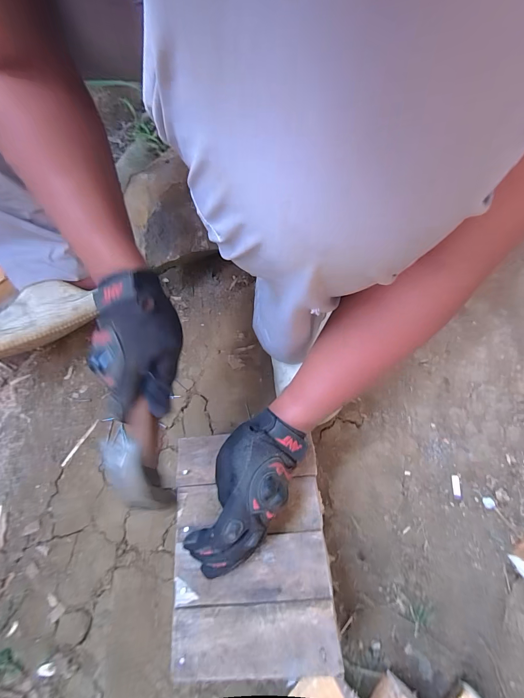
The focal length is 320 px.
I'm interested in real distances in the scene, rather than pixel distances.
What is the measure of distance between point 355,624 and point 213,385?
0.373 metres

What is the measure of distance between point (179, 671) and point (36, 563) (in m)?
0.255

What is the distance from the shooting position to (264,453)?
12.94 inches

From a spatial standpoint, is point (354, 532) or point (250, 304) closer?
point (354, 532)

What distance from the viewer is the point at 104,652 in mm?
393

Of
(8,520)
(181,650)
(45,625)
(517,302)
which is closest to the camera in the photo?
(181,650)

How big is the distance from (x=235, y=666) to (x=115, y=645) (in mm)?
185

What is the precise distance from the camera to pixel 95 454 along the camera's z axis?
0.498m

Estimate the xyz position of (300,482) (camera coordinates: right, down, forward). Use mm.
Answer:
(48, 163, 388)

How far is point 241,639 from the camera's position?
1.058 ft

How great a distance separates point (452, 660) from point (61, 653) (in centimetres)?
47.2

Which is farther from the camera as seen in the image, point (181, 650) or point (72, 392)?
point (72, 392)

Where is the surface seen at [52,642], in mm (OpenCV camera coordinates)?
(-263, 370, 399)

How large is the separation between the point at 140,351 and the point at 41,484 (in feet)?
1.141

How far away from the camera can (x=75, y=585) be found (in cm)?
42.4

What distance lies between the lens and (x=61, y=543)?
446 mm

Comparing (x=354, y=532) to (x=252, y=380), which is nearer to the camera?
(x=354, y=532)

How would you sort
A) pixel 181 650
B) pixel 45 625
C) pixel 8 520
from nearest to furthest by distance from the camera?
1. pixel 181 650
2. pixel 45 625
3. pixel 8 520

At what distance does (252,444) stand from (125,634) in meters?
0.313

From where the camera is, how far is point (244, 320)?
59.0 centimetres

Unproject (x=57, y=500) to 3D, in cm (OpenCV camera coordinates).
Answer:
(-30.3, 22.5, 47.2)

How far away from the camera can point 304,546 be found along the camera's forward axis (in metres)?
0.352

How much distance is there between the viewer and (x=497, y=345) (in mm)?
511
